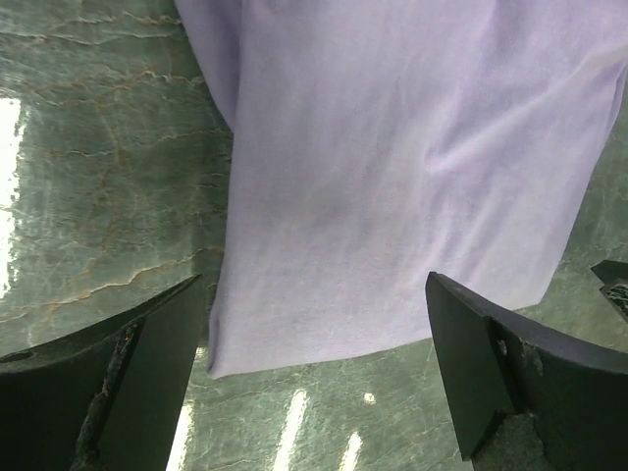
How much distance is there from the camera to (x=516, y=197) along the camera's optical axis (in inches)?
8.65

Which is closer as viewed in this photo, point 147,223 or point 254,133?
point 254,133

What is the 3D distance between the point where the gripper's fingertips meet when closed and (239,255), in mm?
32

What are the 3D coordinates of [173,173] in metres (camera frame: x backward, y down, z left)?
(-0.162, -0.027, 0.062)

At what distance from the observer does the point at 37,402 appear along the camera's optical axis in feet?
0.200

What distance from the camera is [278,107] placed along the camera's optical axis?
136 millimetres

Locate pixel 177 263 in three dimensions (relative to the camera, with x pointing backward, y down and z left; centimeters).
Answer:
(-17.5, 1.2, 6.5)

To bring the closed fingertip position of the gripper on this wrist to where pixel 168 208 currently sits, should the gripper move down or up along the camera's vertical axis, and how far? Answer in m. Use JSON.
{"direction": "up", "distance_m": 0.031}

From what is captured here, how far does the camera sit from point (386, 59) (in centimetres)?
15.5

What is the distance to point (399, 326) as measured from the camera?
0.670 feet

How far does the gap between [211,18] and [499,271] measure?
0.203 meters

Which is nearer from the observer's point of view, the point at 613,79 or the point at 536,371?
the point at 536,371

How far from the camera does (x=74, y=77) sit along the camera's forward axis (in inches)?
5.34

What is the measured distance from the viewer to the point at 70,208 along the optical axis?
148 millimetres

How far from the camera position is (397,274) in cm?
19.1

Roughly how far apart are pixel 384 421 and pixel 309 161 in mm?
224

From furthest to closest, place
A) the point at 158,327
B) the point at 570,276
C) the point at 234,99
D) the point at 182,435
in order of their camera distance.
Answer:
1. the point at 570,276
2. the point at 182,435
3. the point at 234,99
4. the point at 158,327

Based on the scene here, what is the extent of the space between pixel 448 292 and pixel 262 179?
0.077m

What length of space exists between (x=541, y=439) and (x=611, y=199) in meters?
0.354

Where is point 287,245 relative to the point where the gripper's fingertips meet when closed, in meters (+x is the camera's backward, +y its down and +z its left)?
(-0.010, -0.015, 0.012)

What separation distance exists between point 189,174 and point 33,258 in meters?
0.068

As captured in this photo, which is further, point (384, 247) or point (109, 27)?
point (384, 247)

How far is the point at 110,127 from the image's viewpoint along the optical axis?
14.6 cm

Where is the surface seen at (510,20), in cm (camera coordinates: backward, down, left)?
(-17.3, -9.9, -8.7)

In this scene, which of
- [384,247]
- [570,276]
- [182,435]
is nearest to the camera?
[384,247]

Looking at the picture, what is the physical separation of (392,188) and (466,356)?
0.086m

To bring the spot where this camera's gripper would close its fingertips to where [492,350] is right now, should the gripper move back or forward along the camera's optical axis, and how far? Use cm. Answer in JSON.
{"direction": "back", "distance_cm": 5.7}
